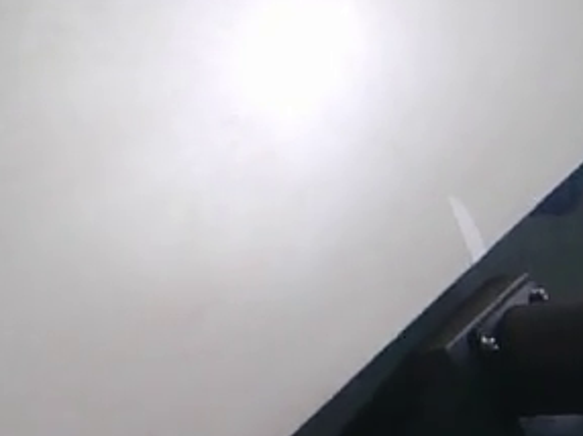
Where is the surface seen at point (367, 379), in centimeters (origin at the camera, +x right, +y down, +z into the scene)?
(3.9, 8.4, 52.4)

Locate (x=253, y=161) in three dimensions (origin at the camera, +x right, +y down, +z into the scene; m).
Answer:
(-0.018, -0.027, 0.480)

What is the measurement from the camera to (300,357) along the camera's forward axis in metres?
0.475

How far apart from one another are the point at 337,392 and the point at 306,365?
0.083 ft

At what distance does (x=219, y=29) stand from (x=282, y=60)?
0.045 m

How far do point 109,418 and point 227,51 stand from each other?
191 millimetres

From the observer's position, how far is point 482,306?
577mm

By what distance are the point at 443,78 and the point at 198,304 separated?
0.272 meters

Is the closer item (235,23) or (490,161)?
(235,23)

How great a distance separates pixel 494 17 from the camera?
70.3 centimetres

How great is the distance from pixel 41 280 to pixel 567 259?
2208 millimetres

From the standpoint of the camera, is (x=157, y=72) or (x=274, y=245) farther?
(x=274, y=245)

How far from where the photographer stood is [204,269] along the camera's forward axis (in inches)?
17.27

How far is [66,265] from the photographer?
1.247 feet

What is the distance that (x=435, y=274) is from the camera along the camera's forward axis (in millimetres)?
581

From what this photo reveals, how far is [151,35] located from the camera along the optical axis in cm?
44.4

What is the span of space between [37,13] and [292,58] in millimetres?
161

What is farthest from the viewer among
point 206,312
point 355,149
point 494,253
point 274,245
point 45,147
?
point 494,253

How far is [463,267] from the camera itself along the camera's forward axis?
23.92 inches

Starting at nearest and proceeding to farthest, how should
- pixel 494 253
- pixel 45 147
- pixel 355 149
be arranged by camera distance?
pixel 45 147 < pixel 355 149 < pixel 494 253

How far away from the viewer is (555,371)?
53.4cm

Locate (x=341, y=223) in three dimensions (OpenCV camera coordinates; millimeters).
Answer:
(25, 3, 523)

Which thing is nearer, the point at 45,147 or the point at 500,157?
the point at 45,147
